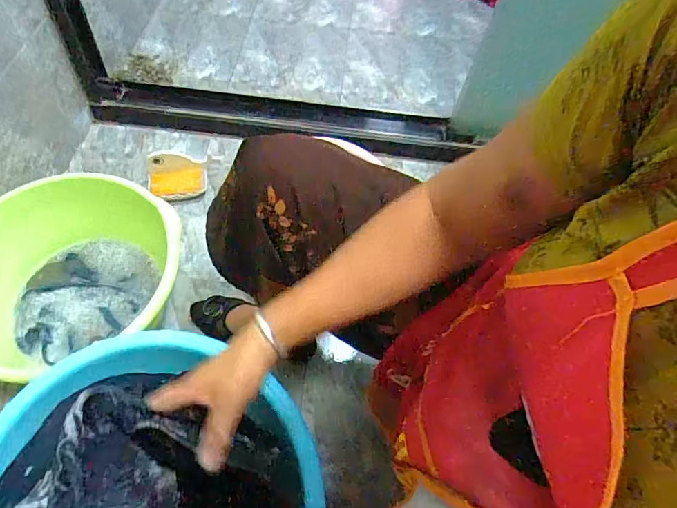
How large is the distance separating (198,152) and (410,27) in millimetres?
752

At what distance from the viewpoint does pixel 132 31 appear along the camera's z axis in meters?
1.182

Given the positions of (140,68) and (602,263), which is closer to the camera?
(602,263)

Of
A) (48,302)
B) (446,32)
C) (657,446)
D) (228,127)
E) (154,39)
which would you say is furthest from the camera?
(446,32)

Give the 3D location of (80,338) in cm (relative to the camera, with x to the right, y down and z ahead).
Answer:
(-45.7, 15.0, 76.3)

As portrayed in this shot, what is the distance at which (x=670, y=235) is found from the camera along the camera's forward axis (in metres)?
0.206

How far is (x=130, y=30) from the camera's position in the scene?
1180 mm

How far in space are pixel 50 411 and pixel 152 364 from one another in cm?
11.6

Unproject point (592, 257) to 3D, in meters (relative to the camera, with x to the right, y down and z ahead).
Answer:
(0.126, 0.002, 0.246)

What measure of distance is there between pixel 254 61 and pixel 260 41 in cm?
8.5

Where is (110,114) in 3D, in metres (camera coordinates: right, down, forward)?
(-0.555, -0.337, 1.042)

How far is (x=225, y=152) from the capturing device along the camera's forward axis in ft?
3.483

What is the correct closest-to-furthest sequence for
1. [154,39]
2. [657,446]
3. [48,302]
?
[657,446] < [48,302] < [154,39]

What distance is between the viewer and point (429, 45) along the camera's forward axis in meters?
1.342

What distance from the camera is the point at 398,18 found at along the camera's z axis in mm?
1385

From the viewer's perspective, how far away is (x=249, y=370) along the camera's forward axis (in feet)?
1.318

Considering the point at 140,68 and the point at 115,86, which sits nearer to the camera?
the point at 115,86

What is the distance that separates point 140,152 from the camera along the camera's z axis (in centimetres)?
104.8

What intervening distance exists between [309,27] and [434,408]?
122.7 cm

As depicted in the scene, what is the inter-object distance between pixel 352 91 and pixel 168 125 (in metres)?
0.496

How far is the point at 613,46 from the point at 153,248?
2.518 ft

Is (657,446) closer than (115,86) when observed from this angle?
Yes

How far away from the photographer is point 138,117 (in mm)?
1062
